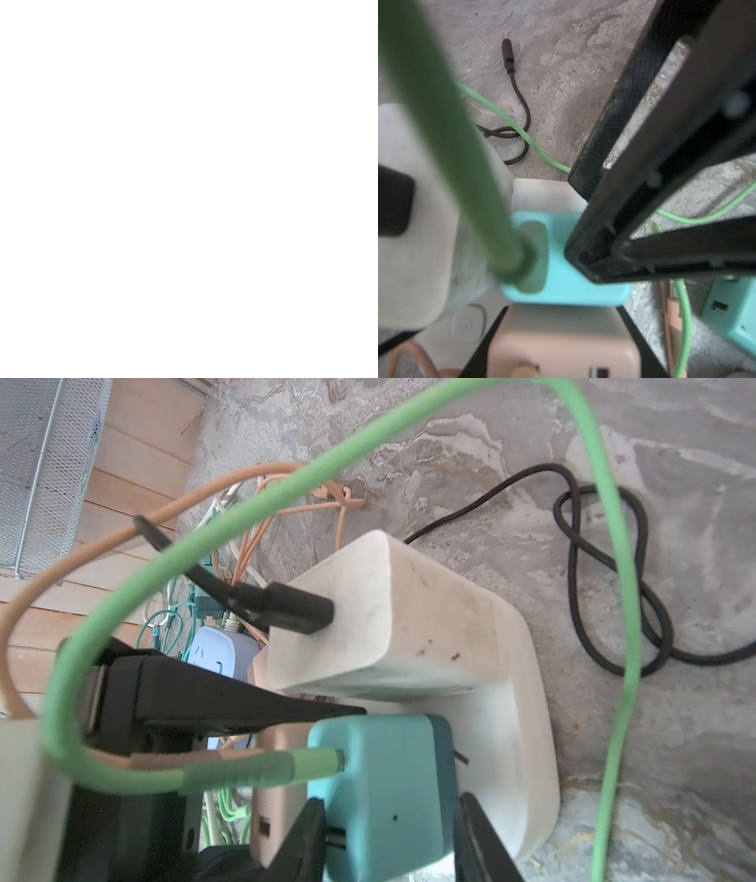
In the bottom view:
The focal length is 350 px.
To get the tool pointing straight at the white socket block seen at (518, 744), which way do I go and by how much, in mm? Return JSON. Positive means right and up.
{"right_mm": 43, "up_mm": 6}
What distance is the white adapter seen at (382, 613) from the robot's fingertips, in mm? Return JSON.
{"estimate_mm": 54}
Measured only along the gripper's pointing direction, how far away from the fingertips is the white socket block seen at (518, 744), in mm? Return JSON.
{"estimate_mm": 18}
